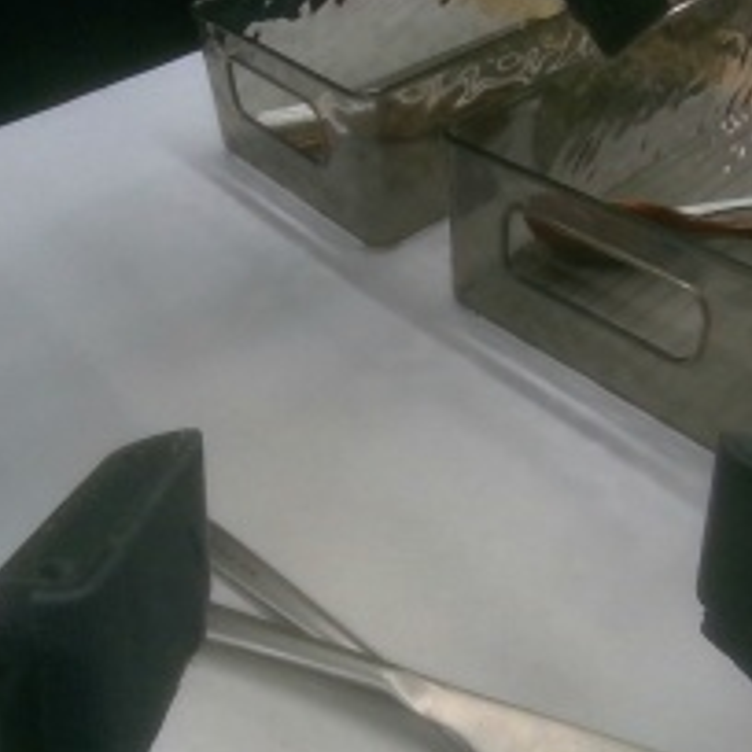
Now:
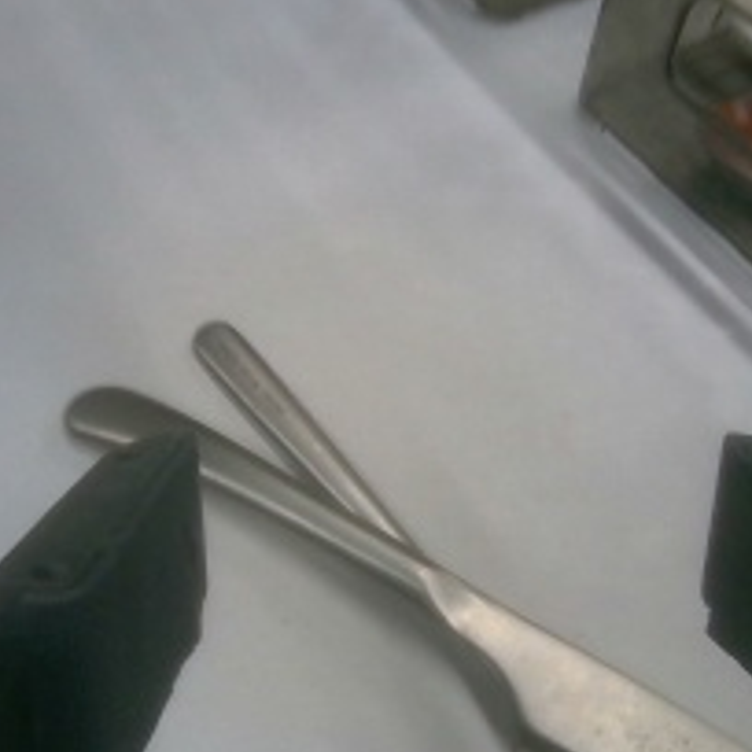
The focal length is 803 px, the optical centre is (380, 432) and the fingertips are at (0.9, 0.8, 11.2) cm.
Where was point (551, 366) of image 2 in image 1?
[467, 499]
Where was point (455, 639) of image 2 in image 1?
[422, 723]
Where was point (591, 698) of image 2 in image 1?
[539, 745]
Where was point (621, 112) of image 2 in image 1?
[485, 299]
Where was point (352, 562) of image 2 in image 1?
[329, 679]
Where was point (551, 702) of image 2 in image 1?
out of view
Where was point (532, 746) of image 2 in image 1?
out of view
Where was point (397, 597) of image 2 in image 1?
[371, 700]
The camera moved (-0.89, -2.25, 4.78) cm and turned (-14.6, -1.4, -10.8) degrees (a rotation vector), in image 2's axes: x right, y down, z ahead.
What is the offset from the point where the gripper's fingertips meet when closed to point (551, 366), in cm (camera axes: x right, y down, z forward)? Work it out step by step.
In image 1: (467, 499)
Lens distortion: small
Without the rotation = (467, 499) rotated by (14.6, 1.4, 10.8) degrees = (493, 311)
Shift in x = 493 − 551 = -58 px
Pixels from centre = 493 − 380 = 113 px
Depth = (focal length × move right − pixels from centre × move ahead) / shift = (803 × (-0.89) − 113 × 4.78) / (-58) = (-714.67 − 540.14) / (-58) = -1254.81 / (-58) = 21.6 cm
Right of the camera = (x − centre x) × depth / focal length = (551 − 380) × 21.6 / 803 = 4.6 cm
Down from the camera = (y − centre y) × depth / focal length = (366 − 432) × 21.6 / 803 = -1.8 cm
From the fingertips = (right, down, depth) − fingertips = (4.6, -1.8, 21.6) − (0.9, 0.8, 11.2) = (3.7, -2.6, 10.4) cm
Between the fingers? no
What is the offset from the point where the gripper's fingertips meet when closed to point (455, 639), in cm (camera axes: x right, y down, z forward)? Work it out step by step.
In image 1: (422, 723)
Lens distortion: small
Without the rotation = (422, 723) rotated by (14.6, 1.4, 10.8) degrees = (405, 512)
Shift in y = 512 − 639 = -127 px
Pixels from centre = 512 − 432 = 80 px
Depth = (focal length × move down − pixels from centre × move ahead) / shift = (803 × (-2.25) − 80 × 4.78) / (-127) = (-1806.75 − 382.4) / (-127) = -2189.15 / (-127) = 17.2 cm
Right of the camera = (x − centre x) × depth / focal length = (455 − 380) × 17.2 / 803 = 1.6 cm
Down from the camera = (y − centre y) × depth / focal length = (639 − 432) × 17.2 / 803 = 4.4 cm
From the fingertips = (right, down, depth) − fingertips = (1.6, 4.4, 17.2) − (0.9, 0.8, 11.2) = (0.7, 3.6, 6.0) cm
Between the fingers? no
